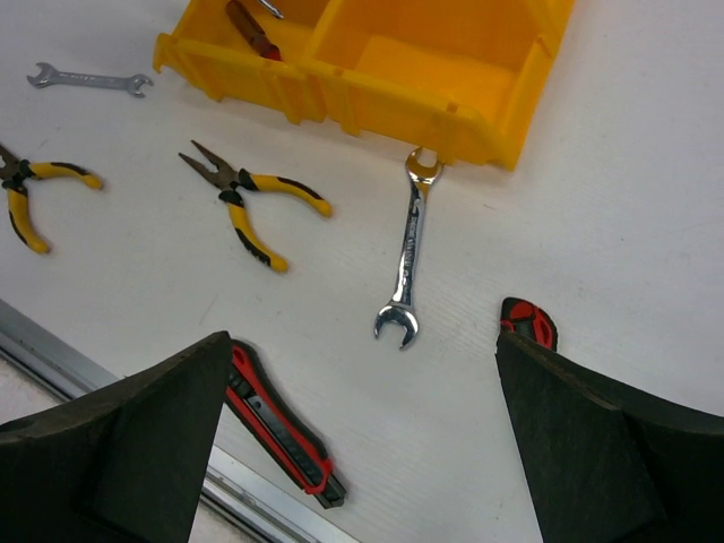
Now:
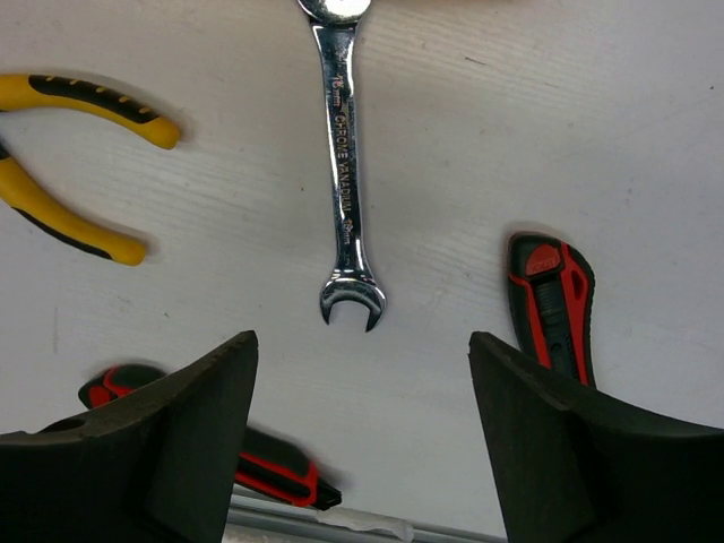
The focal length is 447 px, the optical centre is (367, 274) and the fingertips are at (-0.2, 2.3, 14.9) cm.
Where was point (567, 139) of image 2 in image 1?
[539, 252]
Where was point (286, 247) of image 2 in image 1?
[365, 283]
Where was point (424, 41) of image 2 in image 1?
[463, 196]
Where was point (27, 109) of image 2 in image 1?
[265, 193]
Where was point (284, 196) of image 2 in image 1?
[373, 255]
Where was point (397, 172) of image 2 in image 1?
[439, 253]
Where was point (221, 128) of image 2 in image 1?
[351, 216]
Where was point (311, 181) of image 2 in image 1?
[390, 250]
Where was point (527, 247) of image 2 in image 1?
[512, 301]
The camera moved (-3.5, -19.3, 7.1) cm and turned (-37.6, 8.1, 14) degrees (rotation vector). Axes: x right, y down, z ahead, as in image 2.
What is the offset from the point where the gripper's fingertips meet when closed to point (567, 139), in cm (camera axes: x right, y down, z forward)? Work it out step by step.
In image 1: (539, 252)
Lens distortion: small
Without the rotation = (539, 252) rotated by (37.6, -8.1, -14) degrees = (456, -145)
Parallax in y = -145 - 139 = -284 px
Pixels from centre = -145 - 274 = -419 px
Depth = (focal length × move down - pixels from centre × move ahead) / parallax = (447 × (-19.3) - (-419) × 7.1) / (-284) = (-8627.1 - (-2974.9)) / (-284) = -5652.2 / (-284) = 19.9 cm
Right of the camera = (x - centre x) × depth / focal length = (567 - 367) × 19.9 / 447 = 8.9 cm
Down from the camera = (y - centre y) × depth / focal length = (139 - 274) × 19.9 / 447 = -6.0 cm
From the fingertips = (right, down, depth) - fingertips = (8.9, -6.0, 19.9) - (-0.2, 2.3, 14.9) = (9.1, -8.3, 5.0) cm
If I closed now, would that point be between the fingertips? no
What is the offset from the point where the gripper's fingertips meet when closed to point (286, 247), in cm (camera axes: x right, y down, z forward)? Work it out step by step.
In image 1: (365, 283)
Lens distortion: small
Without the rotation = (365, 283) rotated by (37.6, -8.1, -14) degrees = (251, -45)
Parallax in y = -45 - 247 = -292 px
Pixels from centre = -45 - 274 = -319 px
Depth = (focal length × move down - pixels from centre × move ahead) / parallax = (447 × (-19.3) - (-319) × 7.1) / (-292) = (-8627.1 - (-2264.9)) / (-292) = -6362.2 / (-292) = 21.8 cm
Right of the camera = (x - centre x) × depth / focal length = (286 - 367) × 21.8 / 447 = -4.0 cm
Down from the camera = (y - centre y) × depth / focal length = (247 - 274) × 21.8 / 447 = -1.3 cm
From the fingertips = (right, down, depth) - fingertips = (-4.0, -1.3, 21.8) - (-0.2, 2.3, 14.9) = (-3.8, -3.6, 6.9) cm
If I closed now, would that point be between the fingertips? no
